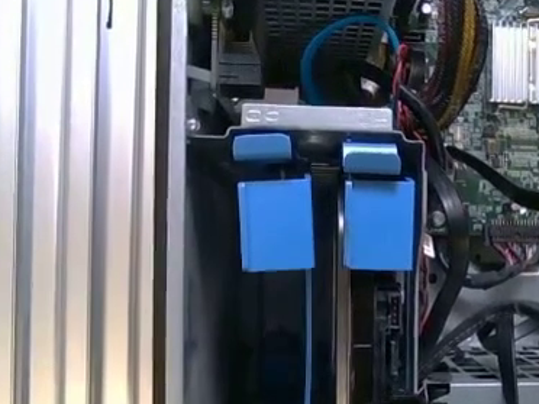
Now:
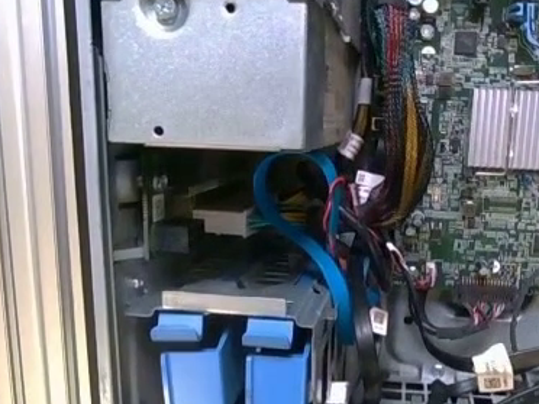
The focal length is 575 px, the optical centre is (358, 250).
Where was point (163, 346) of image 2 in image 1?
[241, 173]
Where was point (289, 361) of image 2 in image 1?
[394, 191]
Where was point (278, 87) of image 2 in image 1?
out of view
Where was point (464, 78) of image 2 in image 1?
hidden
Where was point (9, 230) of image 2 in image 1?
out of view
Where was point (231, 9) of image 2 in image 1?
out of view
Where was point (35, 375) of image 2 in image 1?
out of view
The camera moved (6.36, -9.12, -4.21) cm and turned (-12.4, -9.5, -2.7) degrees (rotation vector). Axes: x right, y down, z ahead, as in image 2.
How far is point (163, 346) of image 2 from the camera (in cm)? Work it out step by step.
Match in image 1: (241, 173)
Lens distortion: small
Without the rotation = (241, 173) rotated by (12.4, 9.5, 2.7) degrees = (341, 40)
Parallax in y = 40 - 346 = -306 px
Pixels from centre = 40 - 250 = -210 px
Depth = (focal length × move down - pixels from centre × move ahead) / parallax = (575 × (-9.12) - (-210) × (-4.21)) / (-306) = (-5244 - 884.1) / (-306) = -6128.1 / (-306) = 20.0 cm
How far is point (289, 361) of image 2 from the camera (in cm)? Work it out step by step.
Match in image 1: (394, 191)
Lens distortion: small
Without the rotation = (394, 191) rotated by (12.4, 9.5, 2.7) degrees = (502, 61)
Parallax in y = 61 - 361 = -300 px
Pixels from centre = 61 - 250 = -189 px
Depth = (focal length × move down - pixels from centre × move ahead) / parallax = (575 × (-9.12) - (-189) × (-4.21)) / (-300) = (-5244 - 795.69) / (-300) = -6039.69 / (-300) = 20.1 cm
